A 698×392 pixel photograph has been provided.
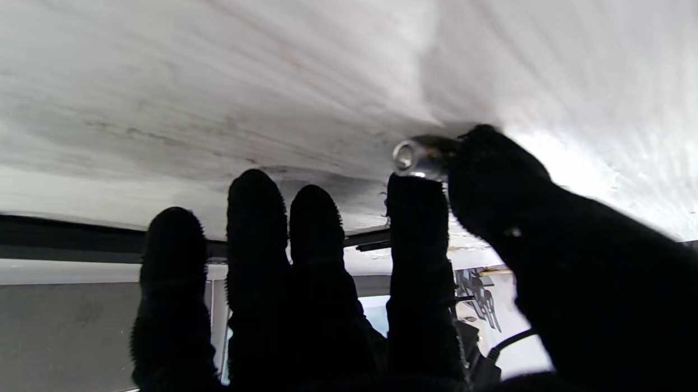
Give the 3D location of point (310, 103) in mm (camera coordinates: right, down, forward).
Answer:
(-8, -20, 65)

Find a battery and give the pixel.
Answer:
[419,158]

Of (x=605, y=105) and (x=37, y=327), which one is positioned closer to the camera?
(x=605, y=105)

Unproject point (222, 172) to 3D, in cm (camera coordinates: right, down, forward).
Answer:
(-4.0, -0.7, 9.6)

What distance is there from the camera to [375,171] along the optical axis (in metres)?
0.103

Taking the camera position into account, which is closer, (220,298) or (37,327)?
(37,327)

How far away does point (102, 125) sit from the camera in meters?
0.066

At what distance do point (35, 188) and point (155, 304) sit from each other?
2.12 inches

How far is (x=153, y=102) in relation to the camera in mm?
60

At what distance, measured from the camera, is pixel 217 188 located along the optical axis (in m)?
0.108

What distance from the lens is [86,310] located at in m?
0.409

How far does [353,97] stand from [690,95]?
8.5 cm

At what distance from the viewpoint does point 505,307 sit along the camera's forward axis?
1.876 metres

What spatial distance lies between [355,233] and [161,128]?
0.157 meters

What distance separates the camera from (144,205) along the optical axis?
11.8 cm

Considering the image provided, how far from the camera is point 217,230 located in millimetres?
172

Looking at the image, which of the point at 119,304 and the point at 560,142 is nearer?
the point at 560,142

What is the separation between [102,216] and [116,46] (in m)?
0.111
